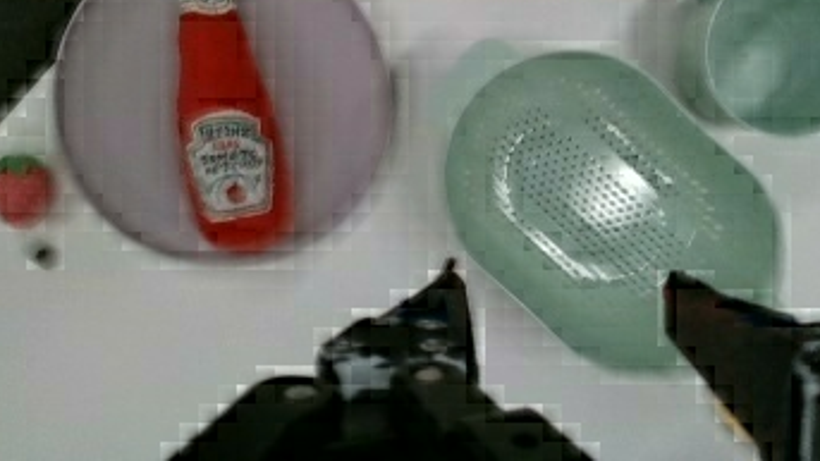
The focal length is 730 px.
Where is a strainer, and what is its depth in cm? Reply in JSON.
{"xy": [610, 204], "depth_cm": 54.5}
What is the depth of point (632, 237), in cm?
54.4
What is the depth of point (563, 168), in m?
0.55
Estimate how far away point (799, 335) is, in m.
0.13
